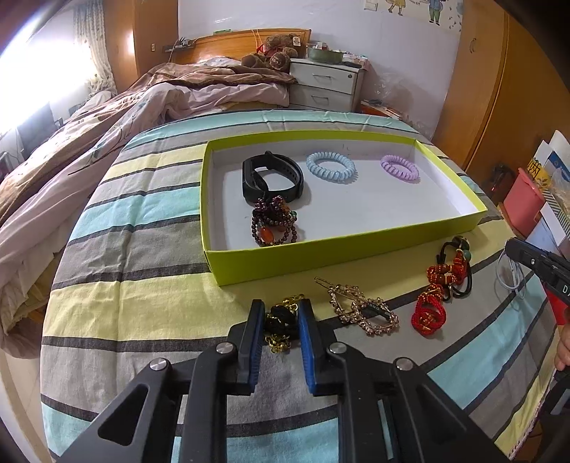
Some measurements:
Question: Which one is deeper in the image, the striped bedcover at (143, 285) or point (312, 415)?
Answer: The striped bedcover at (143, 285).

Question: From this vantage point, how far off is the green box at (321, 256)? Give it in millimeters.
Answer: 133 mm.

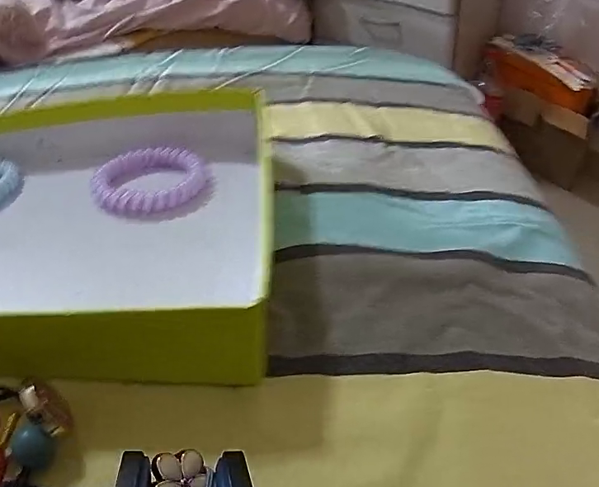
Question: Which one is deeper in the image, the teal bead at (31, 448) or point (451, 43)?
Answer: Point (451, 43).

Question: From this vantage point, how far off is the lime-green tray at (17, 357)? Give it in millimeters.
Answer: 133 mm.

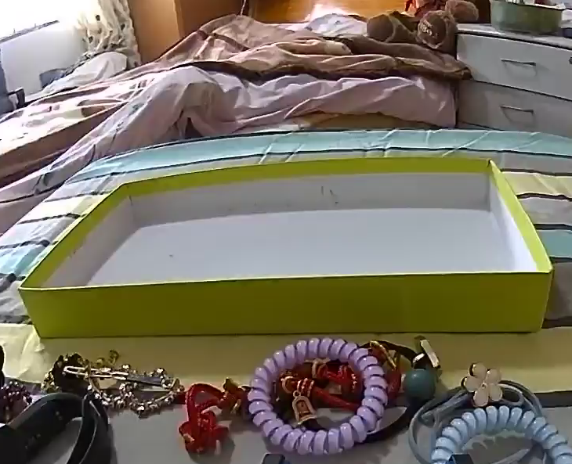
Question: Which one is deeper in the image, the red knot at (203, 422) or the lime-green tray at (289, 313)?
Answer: The lime-green tray.

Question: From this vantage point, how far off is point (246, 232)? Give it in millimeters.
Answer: 322 mm.

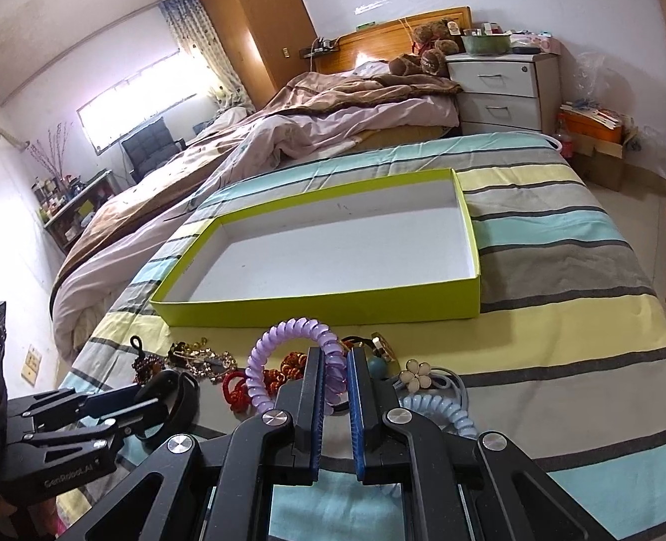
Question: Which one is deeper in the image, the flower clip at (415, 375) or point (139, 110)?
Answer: Point (139, 110).

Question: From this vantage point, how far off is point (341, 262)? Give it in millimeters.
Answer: 255 mm.

